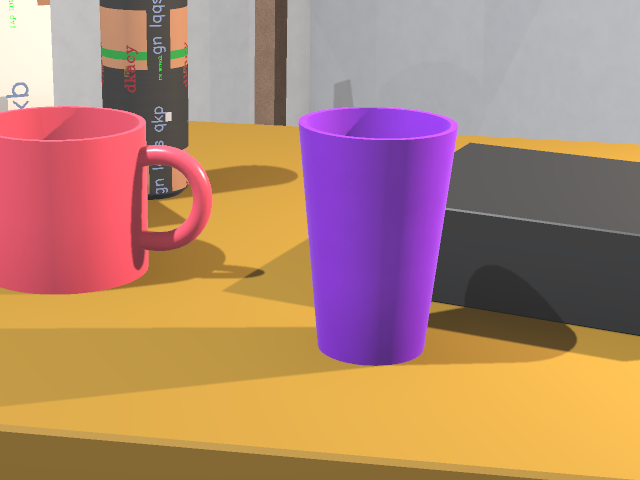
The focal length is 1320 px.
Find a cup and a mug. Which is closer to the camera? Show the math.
Cup: at (374, 226), depth ≈ 54.4 cm
Mug: at (84, 199), depth ≈ 63.8 cm
Compare the depths: 54.4 < 63.8
Answer: cup
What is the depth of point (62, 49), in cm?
380.6
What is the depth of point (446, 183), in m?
0.557
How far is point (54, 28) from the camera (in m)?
3.773
